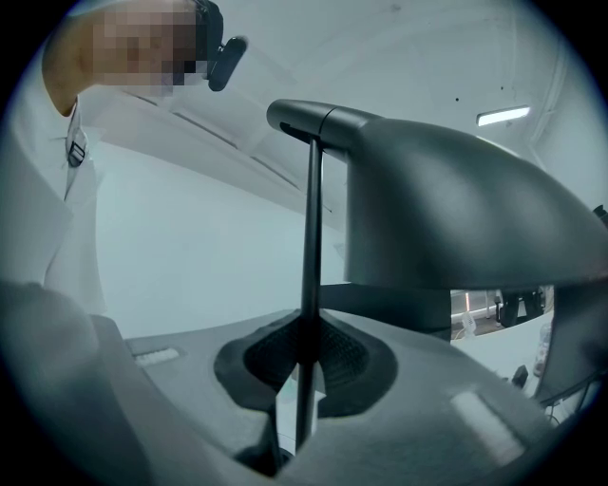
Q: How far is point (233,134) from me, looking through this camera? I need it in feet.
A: 6.4 feet
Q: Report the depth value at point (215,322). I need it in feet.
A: 3.7 feet
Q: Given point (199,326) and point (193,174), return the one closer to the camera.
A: Point (199,326)
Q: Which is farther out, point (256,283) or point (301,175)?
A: Point (301,175)
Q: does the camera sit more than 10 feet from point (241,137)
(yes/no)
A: No
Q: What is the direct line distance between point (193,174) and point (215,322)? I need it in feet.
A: 5.6 feet
